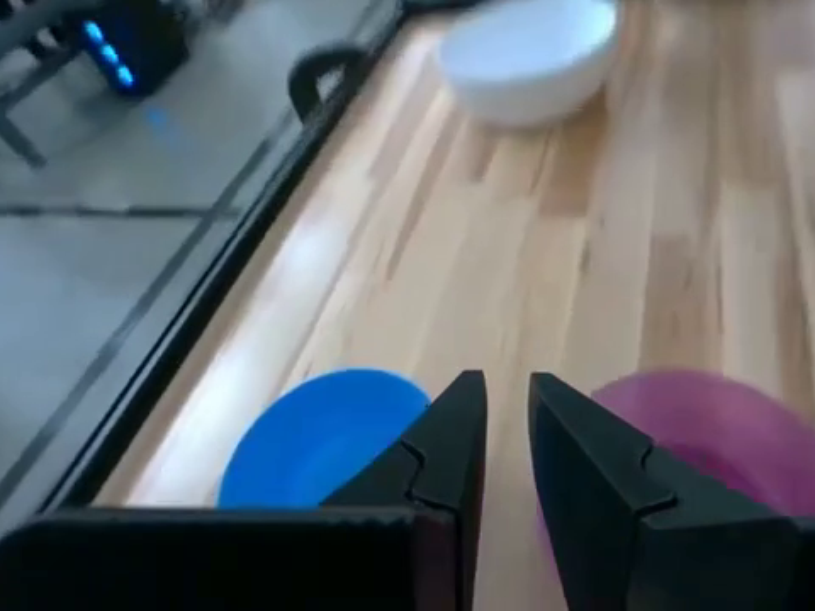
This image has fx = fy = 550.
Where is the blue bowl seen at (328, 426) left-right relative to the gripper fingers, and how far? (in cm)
9.1 cm left

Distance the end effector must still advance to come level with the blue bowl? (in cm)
approximately 19.4 cm

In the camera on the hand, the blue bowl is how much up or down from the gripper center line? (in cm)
12.4 cm down

